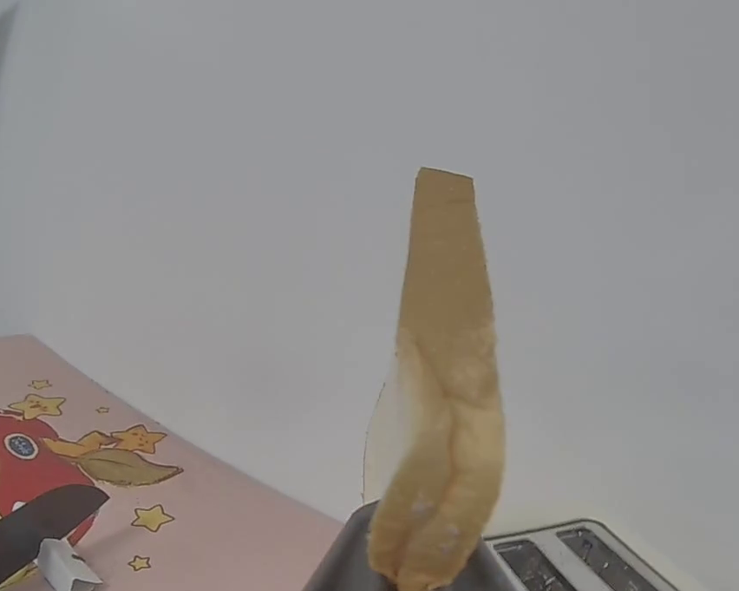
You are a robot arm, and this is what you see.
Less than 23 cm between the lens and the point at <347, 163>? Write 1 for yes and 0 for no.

0

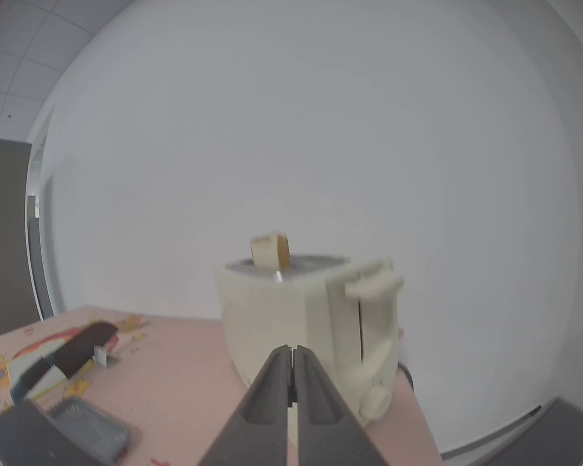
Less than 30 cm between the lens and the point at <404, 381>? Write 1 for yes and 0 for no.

1

